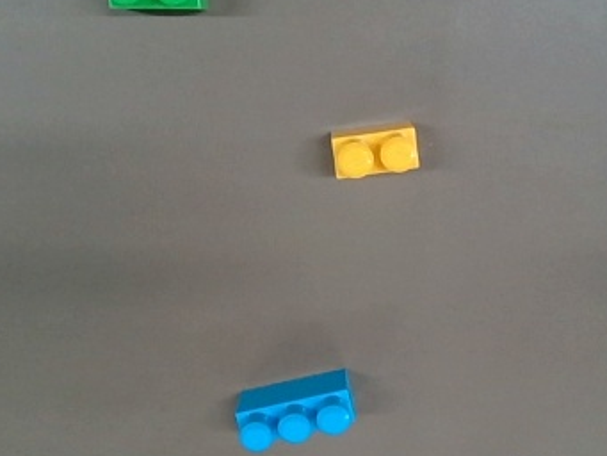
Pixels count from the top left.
Looking at the spot at x=97, y=364 and the spot at x=561, y=65, the camera sits closer to the spot at x=561, y=65.
The spot at x=358, y=449 sits 62.8 centimetres from the camera.
In camera coordinates, the spot at x=526, y=182 has a depth of 55.0 centimetres.
The distance between the camera and the spot at x=365, y=401 comes out to 61.3 centimetres.
Between the spot at x=13, y=88 and the spot at x=365, y=401, the distance is 38.6 centimetres.
The distance separating the spot at x=561, y=65 and the spot at x=526, y=182 is roughly 9.6 centimetres.
